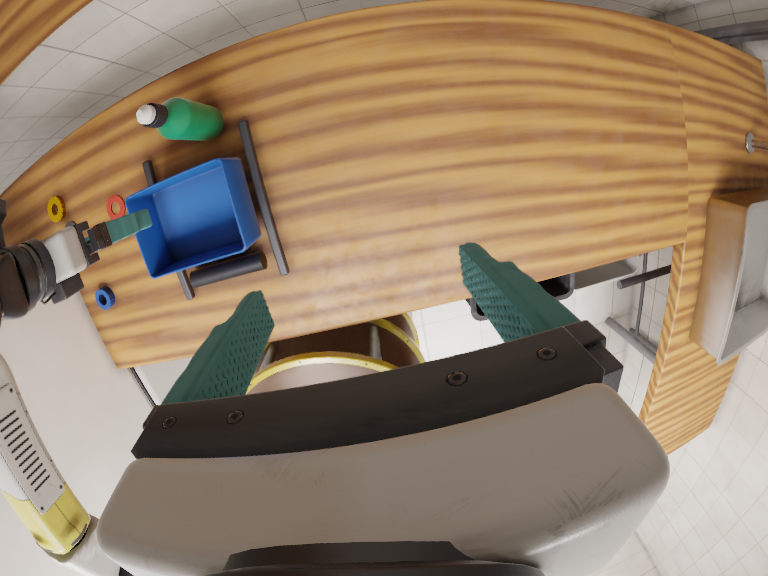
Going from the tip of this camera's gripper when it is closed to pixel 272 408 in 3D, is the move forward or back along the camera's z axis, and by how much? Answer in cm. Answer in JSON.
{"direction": "back", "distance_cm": 11.5}

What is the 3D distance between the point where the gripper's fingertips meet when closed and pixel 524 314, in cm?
10.0

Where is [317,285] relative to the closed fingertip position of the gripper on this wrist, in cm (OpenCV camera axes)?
(-11.7, -0.4, 46.4)

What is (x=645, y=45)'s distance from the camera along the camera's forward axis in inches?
18.78

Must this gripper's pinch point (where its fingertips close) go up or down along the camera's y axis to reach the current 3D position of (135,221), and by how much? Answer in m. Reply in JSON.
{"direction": "up", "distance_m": 0.080}

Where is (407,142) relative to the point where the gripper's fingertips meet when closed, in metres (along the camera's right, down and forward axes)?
(0.053, -0.256, 0.375)

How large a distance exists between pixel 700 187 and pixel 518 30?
0.659 metres

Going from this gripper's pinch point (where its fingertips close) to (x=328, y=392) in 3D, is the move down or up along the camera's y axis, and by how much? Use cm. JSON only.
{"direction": "down", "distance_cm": 2.4}

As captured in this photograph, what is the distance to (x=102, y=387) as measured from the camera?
62.2 centimetres

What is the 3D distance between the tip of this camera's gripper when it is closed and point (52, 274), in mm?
321

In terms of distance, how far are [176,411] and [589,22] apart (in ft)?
2.834

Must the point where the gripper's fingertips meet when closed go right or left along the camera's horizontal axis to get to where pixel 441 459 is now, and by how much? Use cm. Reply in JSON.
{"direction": "right", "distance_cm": 2.1}

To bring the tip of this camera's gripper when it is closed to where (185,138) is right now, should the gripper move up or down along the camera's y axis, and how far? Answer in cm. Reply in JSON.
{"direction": "up", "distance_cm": 23.3}

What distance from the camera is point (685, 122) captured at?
1.791ft

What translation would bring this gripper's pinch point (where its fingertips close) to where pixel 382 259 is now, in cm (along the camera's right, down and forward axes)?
(0.9, -5.3, 45.4)

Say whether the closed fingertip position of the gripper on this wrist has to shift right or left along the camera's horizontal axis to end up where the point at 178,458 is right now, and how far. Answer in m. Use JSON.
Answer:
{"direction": "left", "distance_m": 0.034}

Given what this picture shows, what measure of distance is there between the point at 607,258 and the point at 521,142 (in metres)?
0.347

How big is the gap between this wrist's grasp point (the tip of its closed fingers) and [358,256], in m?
0.454

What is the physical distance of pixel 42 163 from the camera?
18.97 inches

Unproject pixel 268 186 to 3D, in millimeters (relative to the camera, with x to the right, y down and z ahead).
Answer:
(-209, -184, 572)
